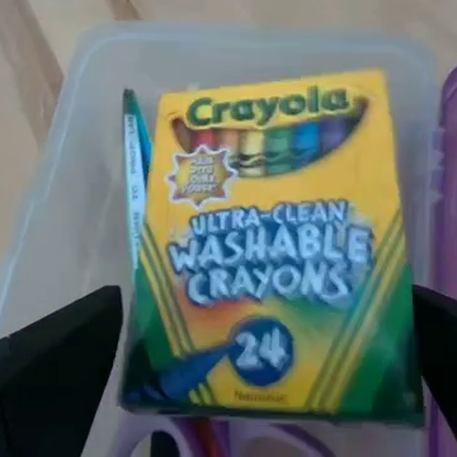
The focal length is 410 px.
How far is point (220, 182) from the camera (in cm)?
11.8
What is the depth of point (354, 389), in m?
0.093
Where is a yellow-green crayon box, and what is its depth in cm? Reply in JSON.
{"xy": [272, 335], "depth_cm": 10.1}
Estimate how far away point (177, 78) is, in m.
0.179
